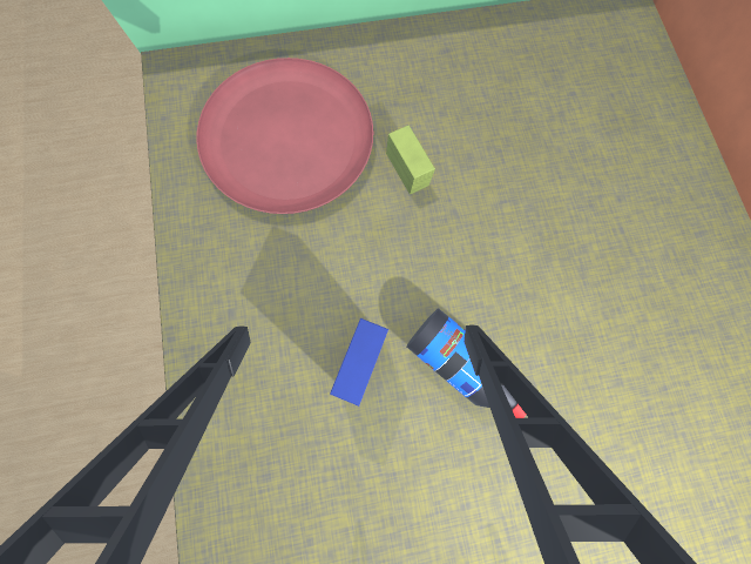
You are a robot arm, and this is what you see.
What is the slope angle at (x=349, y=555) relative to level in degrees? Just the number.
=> 0
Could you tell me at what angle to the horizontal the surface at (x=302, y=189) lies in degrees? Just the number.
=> 0
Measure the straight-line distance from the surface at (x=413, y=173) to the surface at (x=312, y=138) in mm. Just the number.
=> 157
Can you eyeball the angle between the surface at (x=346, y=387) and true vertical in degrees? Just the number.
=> 90
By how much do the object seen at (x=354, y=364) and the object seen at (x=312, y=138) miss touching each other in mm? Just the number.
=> 161
